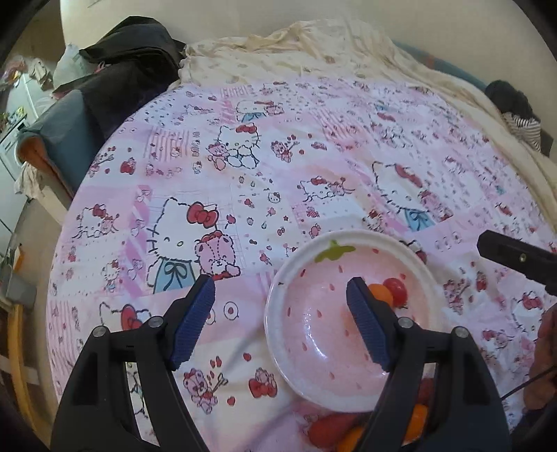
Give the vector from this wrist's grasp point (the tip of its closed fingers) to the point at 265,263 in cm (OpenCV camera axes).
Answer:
(-1.5, 0.7, 8.9)

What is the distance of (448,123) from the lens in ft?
1.506

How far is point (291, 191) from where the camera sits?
29.0 centimetres

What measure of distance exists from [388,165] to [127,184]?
41.3 centimetres

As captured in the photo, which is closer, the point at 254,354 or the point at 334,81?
the point at 254,354

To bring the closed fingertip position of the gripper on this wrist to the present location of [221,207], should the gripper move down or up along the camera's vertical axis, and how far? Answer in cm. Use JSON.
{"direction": "up", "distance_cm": 5.4}

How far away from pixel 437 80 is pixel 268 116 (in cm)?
84.8

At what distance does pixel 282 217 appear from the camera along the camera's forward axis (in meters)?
0.258

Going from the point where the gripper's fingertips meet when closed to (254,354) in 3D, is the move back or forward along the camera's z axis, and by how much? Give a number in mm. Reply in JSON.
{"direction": "forward", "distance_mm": 44}

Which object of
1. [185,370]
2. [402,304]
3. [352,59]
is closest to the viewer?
[185,370]

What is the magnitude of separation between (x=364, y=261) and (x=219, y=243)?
0.549 feet

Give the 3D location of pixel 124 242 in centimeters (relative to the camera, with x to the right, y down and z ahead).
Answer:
(-18.6, 2.4, 20.8)

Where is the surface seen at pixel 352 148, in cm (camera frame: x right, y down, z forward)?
(12.8, -13.2, 34.8)

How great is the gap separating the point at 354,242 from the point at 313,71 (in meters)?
0.753

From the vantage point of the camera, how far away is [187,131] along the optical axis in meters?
0.363

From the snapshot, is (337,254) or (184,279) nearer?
(184,279)

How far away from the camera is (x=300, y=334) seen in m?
0.191

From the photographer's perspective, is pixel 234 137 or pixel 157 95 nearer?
pixel 234 137

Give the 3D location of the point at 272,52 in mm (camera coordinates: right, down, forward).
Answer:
(-40, -908, 875)

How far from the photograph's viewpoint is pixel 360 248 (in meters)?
0.239

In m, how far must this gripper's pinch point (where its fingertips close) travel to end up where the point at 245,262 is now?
0.094

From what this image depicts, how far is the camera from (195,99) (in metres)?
0.466

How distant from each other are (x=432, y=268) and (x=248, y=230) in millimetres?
235

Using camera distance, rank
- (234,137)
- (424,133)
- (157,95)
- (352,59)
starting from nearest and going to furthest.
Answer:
(234,137)
(424,133)
(157,95)
(352,59)

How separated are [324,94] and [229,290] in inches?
21.13

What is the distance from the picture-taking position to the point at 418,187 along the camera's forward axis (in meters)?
0.289

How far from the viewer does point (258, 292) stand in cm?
20.1
